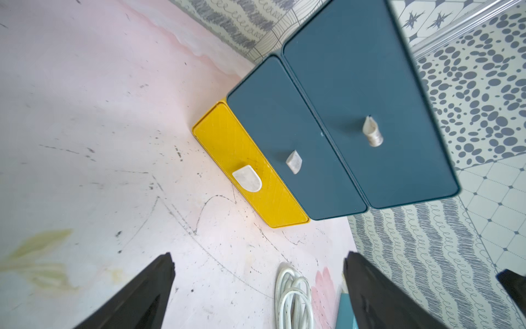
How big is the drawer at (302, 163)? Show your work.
Physical size: about 17.9 cm
Edge pixels: (249, 74), (334, 217)
Size in pixels = sqrt((334 - 249)^2 + (217 - 74)^2) = 166 px
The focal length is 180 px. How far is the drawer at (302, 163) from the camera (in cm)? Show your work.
Distance from the camera = focal length * physical size / size in pixels = 180 * 17.9 / 166 = 19.4 cm
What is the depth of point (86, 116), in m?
0.171
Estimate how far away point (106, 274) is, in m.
0.147
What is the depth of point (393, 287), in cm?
7.0
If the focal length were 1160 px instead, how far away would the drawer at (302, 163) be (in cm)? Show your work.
Distance from the camera = focal length * physical size / size in pixels = 1160 * 17.9 / 166 = 125.1 cm
